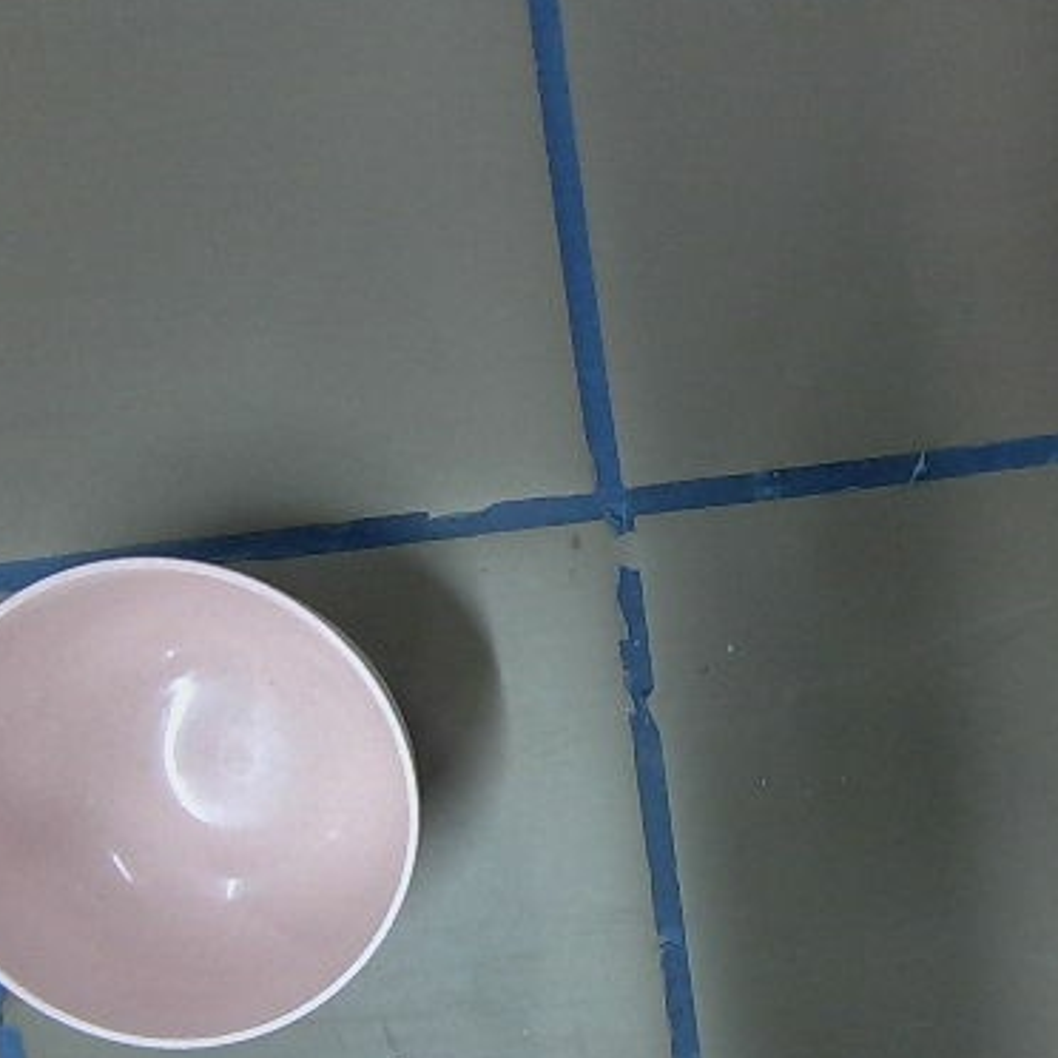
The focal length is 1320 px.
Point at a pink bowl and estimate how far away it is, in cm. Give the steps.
Pixel: (166, 783)
Edge pixels: (163, 561), (163, 1045)
Size in pixels = 1045 - 561 = 484 px
Physical size: about 14.8 cm
Depth = focal length * physical size / size in pixels = 1320 * 14.8 / 484 = 40.4 cm
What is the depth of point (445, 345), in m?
0.437
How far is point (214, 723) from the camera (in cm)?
44.5
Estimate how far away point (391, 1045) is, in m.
0.471
